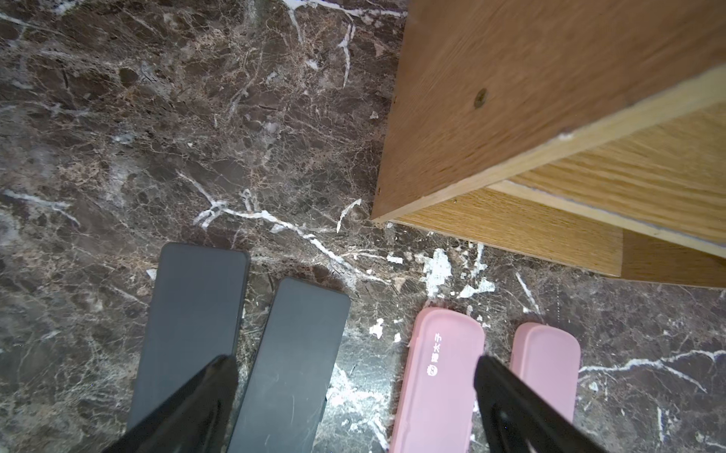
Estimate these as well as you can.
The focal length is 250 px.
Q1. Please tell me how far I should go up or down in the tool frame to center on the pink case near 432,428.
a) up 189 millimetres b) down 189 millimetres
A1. b)

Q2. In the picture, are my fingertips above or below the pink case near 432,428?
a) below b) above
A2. b)

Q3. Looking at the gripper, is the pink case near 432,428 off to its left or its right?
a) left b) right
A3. b)

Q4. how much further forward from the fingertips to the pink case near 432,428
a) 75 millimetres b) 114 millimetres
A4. a)

